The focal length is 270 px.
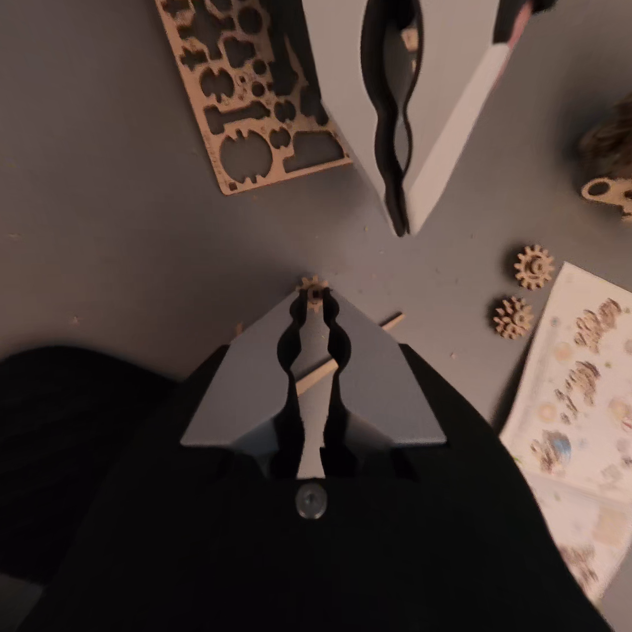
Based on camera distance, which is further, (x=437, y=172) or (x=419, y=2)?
(x=437, y=172)

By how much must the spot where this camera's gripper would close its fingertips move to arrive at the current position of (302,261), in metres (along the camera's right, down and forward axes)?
(-0.007, -0.022, 0.017)

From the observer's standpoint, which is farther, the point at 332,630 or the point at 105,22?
the point at 105,22

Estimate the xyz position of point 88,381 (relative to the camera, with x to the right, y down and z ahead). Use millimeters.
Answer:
(-123, 35, 143)

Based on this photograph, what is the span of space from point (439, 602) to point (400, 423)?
0.033m

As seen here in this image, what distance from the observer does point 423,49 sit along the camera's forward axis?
3.12 inches

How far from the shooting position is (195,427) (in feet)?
0.221

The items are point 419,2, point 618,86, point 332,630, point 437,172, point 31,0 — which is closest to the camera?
point 332,630

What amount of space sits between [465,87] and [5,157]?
227 millimetres

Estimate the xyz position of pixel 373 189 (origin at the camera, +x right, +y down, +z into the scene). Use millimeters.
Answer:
(25, -55, 116)

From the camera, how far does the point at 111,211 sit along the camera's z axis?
0.155m

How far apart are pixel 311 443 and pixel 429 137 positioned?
17.8 cm

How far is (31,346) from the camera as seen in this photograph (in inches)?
6.09

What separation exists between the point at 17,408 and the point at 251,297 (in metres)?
0.134

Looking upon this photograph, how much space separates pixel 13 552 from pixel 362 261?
255 millimetres

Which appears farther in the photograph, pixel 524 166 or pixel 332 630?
pixel 524 166

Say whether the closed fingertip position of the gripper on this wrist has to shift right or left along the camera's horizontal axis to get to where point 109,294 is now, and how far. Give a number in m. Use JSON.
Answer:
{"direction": "left", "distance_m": 0.121}

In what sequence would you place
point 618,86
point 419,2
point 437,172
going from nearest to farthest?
point 419,2 → point 437,172 → point 618,86

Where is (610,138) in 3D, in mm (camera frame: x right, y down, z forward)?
(184, -111, 166)

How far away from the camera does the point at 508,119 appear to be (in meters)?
0.178

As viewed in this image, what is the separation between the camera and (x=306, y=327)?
174 mm

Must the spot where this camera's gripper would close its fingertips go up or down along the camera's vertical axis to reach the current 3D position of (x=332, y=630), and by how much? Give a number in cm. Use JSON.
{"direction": "down", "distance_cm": 5.7}

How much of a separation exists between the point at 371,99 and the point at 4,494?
257 mm

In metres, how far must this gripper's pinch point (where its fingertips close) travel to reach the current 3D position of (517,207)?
0.157

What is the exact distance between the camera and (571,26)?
17.8 centimetres

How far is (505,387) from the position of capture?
0.636 ft

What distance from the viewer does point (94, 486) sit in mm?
147
